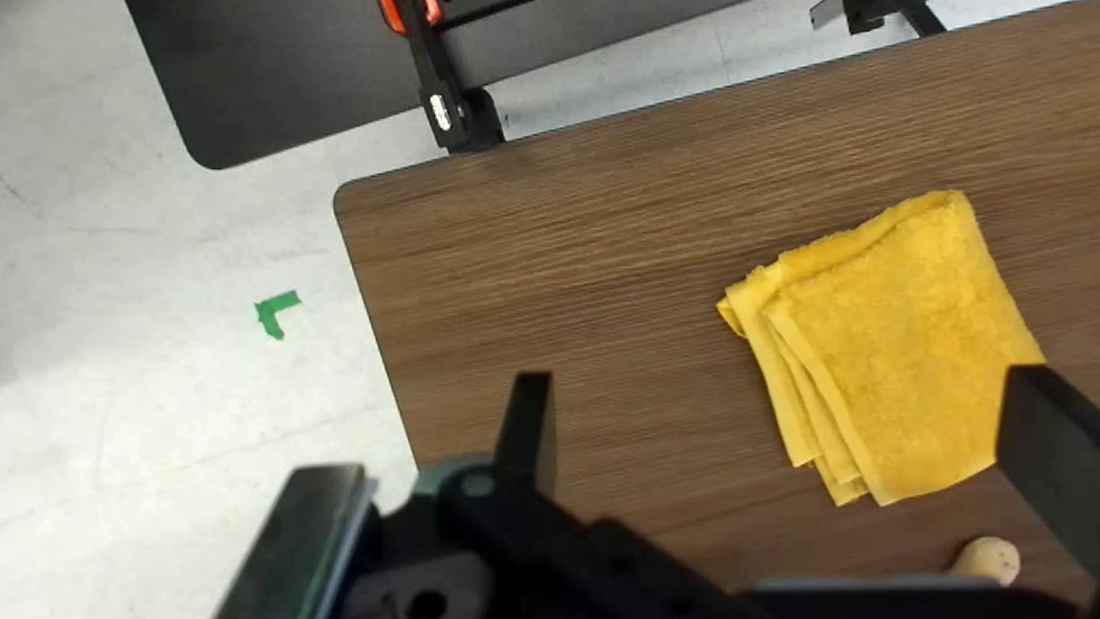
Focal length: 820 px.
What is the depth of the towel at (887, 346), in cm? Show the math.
True size ≈ 20.1 cm
Endpoints: (833, 234), (954, 486)
Apparent size = sqrt((954 - 833)^2 + (486 - 234)^2) = 280 px
Depth = focal length * true size / apparent size = 820 * 20.1 / 280 = 58.9 cm
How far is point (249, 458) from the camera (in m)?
1.34
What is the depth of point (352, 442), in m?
1.34
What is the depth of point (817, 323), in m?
0.56
